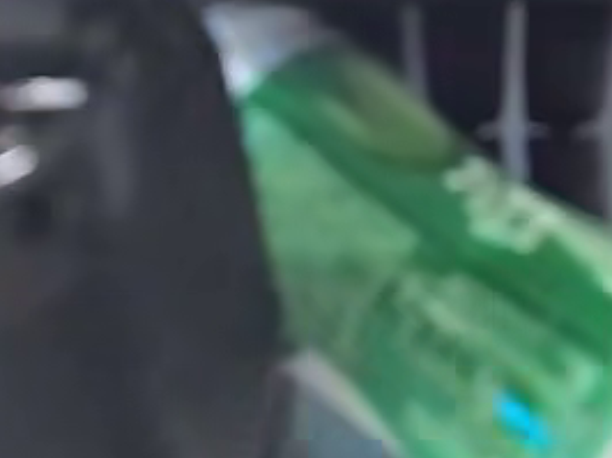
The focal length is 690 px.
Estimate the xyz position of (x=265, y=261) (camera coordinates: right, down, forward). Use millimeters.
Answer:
(-4, 3, 74)

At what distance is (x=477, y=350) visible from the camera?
83mm

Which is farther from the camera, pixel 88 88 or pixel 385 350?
pixel 385 350

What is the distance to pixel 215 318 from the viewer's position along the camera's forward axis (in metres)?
0.066

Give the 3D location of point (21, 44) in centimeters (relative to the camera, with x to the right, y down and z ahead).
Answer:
(-2.0, -1.4, 5.4)

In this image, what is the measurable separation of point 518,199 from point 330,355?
31 millimetres

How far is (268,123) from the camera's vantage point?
0.094 m

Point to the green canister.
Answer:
(459, 314)

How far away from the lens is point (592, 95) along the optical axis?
0.403 feet

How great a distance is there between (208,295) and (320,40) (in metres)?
0.051

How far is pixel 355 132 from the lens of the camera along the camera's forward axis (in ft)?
0.299

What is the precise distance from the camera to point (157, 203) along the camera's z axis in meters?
0.057

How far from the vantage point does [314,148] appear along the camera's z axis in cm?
9.2

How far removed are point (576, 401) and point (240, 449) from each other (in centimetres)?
3.7

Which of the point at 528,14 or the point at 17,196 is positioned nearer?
the point at 17,196

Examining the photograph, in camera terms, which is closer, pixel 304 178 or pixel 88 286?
pixel 88 286

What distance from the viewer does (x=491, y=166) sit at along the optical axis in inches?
3.58
